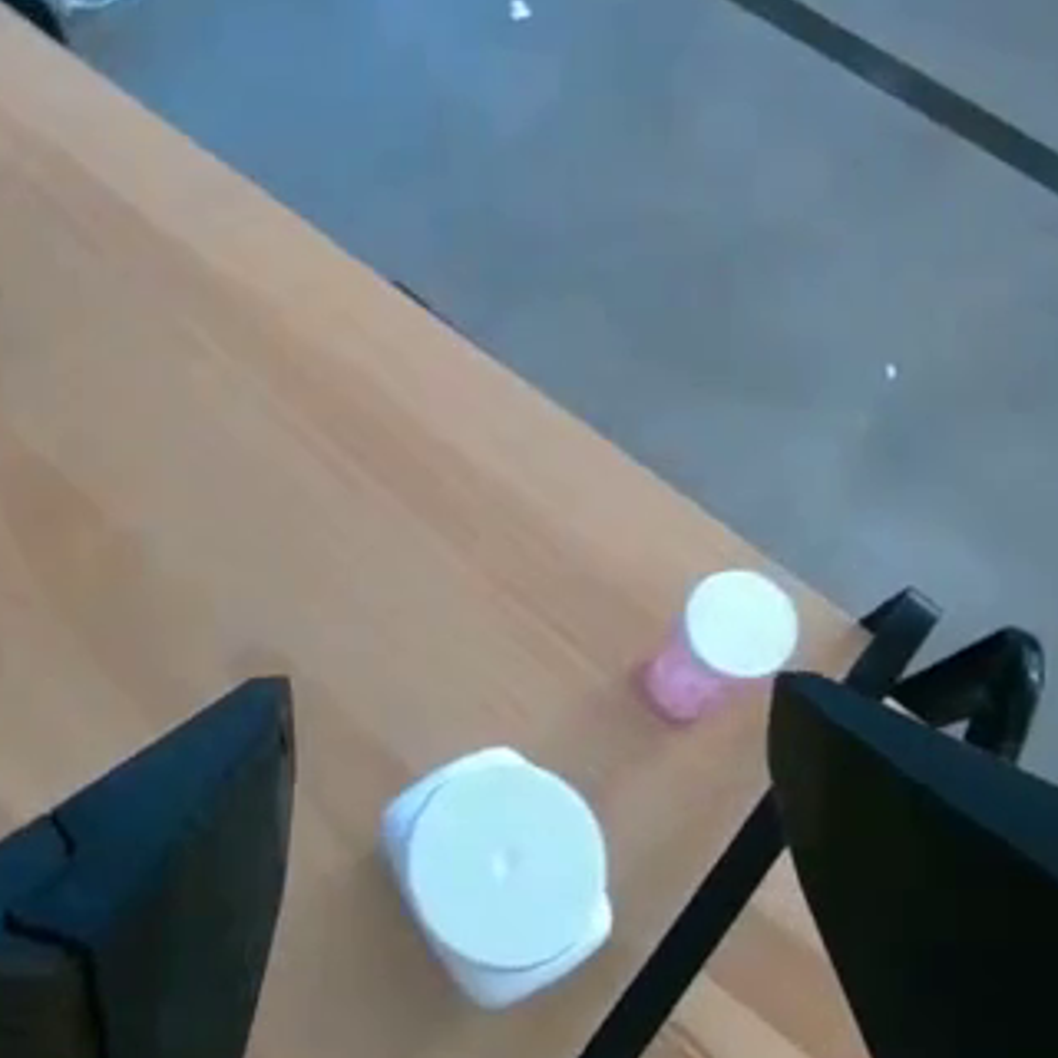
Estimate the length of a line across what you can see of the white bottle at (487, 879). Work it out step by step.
Physical span ≈ 4.0 cm
Endpoints: (418, 923), (592, 814)
Apparent span = sqrt((592 - 418)^2 + (923 - 814)^2) = 205 px
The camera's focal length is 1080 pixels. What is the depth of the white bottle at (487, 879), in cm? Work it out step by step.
Depth = focal length * physical span / apparent span = 1080 * 4.0 / 205 = 21.1 cm
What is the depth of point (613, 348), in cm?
150.0
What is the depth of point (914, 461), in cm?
145.7
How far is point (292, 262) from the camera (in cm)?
35.9
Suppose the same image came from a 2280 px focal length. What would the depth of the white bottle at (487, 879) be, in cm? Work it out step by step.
Depth = focal length * physical span / apparent span = 2280 * 4.0 / 205 = 44.5 cm
